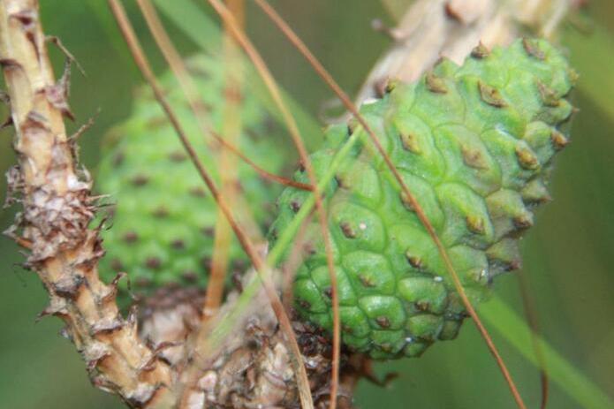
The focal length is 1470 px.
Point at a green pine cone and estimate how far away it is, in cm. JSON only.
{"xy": [452, 183], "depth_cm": 21.2}
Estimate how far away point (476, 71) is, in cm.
21.5
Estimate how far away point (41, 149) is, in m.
0.200
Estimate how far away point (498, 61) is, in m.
0.216
